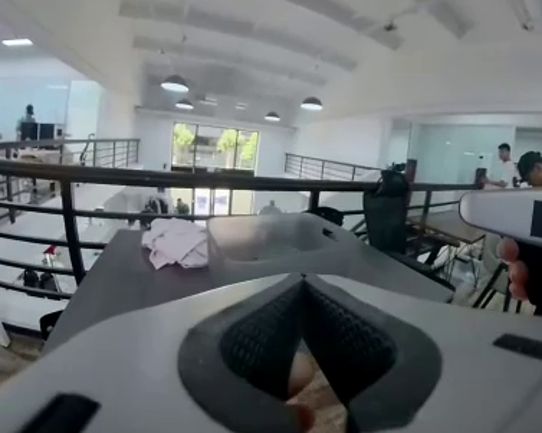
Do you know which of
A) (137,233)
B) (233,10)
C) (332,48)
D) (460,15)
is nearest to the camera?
(137,233)

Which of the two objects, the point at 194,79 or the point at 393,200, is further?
the point at 194,79

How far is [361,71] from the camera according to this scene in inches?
170.51

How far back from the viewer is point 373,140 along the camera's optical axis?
4595 millimetres

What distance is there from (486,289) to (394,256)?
1.001 m

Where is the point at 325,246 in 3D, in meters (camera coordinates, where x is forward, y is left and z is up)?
(0.697, -0.174, -0.101)

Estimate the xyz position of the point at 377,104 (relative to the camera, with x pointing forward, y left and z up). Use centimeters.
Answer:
(417.0, -246.0, 254.7)

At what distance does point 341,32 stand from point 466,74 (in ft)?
8.422

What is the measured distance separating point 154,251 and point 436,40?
504.6 centimetres

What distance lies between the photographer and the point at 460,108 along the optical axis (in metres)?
2.591

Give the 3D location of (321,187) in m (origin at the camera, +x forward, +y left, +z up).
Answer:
(1.357, -0.322, 0.180)

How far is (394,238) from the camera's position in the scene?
1329 millimetres

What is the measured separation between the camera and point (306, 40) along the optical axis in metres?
3.817

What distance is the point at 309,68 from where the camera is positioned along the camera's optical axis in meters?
4.861

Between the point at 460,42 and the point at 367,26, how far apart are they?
71.67 inches

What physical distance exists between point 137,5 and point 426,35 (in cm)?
556.8

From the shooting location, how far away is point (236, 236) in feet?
2.129

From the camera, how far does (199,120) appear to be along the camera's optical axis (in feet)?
20.677

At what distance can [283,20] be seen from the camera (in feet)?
10.237

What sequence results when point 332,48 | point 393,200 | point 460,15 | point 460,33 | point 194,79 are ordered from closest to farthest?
point 393,200 → point 460,15 → point 460,33 → point 332,48 → point 194,79

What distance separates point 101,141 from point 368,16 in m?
6.140

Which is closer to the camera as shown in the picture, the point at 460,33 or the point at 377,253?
the point at 377,253

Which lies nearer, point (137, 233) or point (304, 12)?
point (137, 233)
